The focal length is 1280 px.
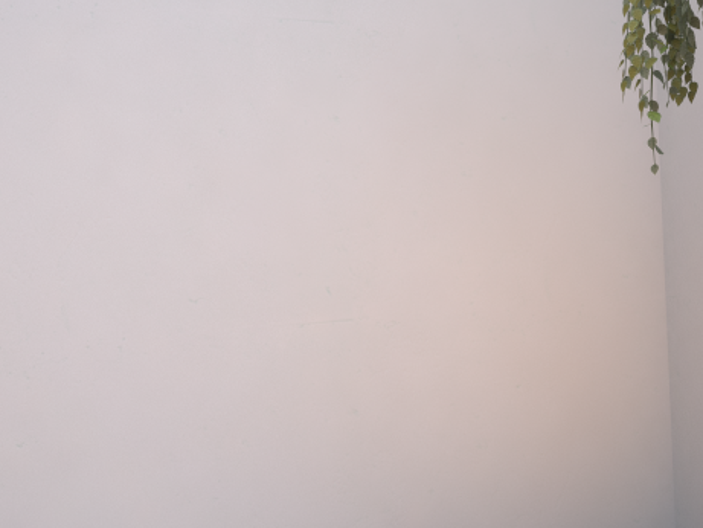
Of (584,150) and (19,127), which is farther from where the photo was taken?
(584,150)

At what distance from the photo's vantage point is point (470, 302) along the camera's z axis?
4161 millimetres

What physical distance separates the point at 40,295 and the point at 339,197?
2.95 ft

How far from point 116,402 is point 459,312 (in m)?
1.10

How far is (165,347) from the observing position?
146 inches

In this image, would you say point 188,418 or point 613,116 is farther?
point 613,116

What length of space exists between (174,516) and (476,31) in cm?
177

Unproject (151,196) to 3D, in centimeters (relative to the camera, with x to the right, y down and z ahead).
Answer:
(-53, -17, 372)

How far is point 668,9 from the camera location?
2228mm

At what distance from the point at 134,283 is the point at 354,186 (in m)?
0.72

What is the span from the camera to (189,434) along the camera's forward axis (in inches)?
146

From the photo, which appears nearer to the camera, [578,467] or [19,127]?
[19,127]

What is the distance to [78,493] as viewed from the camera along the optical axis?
3.57 m

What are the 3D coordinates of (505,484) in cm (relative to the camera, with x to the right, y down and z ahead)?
(51, 72, 418)

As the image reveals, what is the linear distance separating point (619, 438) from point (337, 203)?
4.36 ft

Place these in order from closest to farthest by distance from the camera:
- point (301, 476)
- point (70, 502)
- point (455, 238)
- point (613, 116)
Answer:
1. point (70, 502)
2. point (301, 476)
3. point (455, 238)
4. point (613, 116)

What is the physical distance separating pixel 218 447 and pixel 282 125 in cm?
94

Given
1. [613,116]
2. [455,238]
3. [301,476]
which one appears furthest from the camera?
[613,116]

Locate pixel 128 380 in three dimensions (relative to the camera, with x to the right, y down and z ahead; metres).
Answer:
(-0.58, 0.32, 3.65)

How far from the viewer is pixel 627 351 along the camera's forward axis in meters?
4.45

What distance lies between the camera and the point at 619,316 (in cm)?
444

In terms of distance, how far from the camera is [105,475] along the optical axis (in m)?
3.61

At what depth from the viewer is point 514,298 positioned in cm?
424
